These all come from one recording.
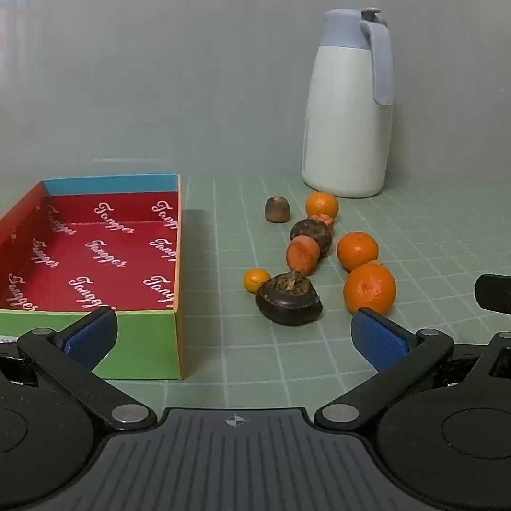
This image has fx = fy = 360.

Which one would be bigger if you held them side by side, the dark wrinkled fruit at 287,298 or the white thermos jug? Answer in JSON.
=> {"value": "white thermos jug"}
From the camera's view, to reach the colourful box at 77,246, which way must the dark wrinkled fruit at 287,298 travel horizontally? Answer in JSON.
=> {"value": "left"}
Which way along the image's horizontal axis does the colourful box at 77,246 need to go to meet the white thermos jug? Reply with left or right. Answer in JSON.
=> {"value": "right"}
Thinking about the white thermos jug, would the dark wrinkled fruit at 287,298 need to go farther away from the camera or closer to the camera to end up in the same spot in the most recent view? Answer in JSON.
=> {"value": "farther"}
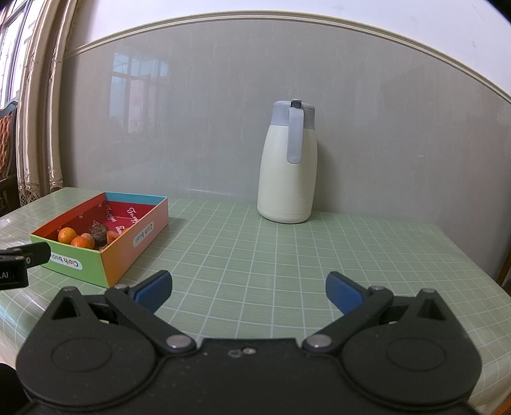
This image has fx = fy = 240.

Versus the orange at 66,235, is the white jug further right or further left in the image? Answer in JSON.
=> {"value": "right"}
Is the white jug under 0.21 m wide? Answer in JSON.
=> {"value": true}
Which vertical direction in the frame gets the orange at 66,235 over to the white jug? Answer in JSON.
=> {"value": "up"}
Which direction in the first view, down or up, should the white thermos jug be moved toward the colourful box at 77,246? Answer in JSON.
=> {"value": "down"}
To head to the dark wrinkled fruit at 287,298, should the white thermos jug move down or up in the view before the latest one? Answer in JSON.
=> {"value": "down"}
